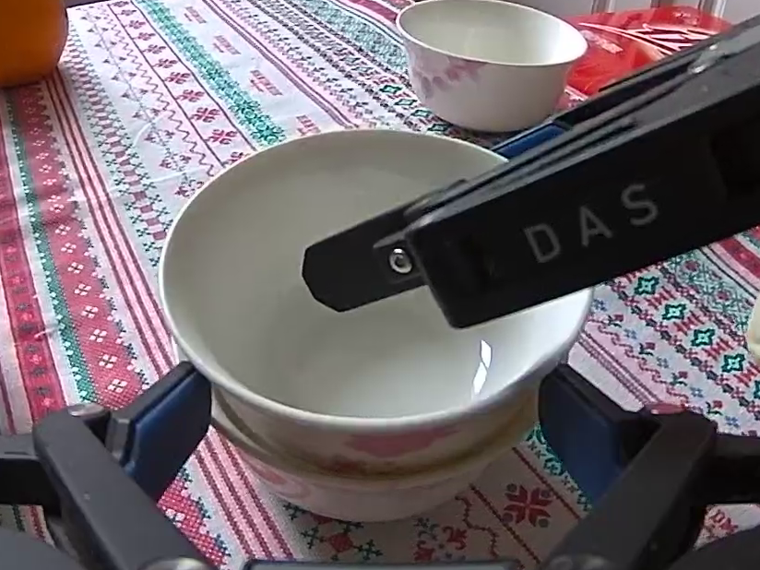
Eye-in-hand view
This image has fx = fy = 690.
[request] Before I do anything, I need to know how wide the top bowl near x=495, y=67 is.
[reply] 3.4 in.
[request] From where this photo was taken, how far away is the patterned cloth near x=70, y=176?
[reply] 13.0 in.
